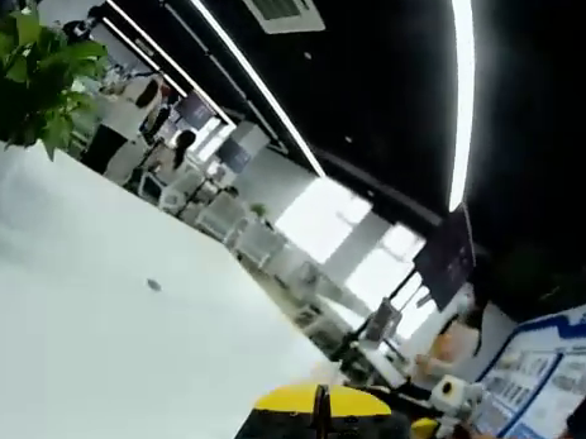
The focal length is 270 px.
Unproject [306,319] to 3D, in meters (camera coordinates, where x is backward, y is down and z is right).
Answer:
(-2.535, 0.991, 0.128)

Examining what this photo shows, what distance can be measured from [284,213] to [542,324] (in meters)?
5.241

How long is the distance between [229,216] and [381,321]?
2.405 metres

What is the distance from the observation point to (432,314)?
3.830 meters

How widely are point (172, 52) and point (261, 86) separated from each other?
3.179 metres

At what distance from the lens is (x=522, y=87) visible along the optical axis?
3.707 ft

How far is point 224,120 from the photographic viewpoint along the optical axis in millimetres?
6303

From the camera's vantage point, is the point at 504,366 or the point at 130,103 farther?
the point at 504,366

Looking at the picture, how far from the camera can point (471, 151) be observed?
182.3 cm

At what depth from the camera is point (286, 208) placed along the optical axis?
590.5cm

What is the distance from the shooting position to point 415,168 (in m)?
3.263

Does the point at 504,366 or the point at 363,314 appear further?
the point at 363,314

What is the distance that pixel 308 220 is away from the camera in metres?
5.627

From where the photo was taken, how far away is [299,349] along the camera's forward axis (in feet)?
2.763

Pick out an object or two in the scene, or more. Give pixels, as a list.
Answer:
- potted green plant (27, 75)

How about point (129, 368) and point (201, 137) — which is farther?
point (201, 137)

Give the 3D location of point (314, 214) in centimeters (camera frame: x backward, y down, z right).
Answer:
(-564.9, -10.6, 45.1)

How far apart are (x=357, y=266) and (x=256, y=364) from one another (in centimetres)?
450.3
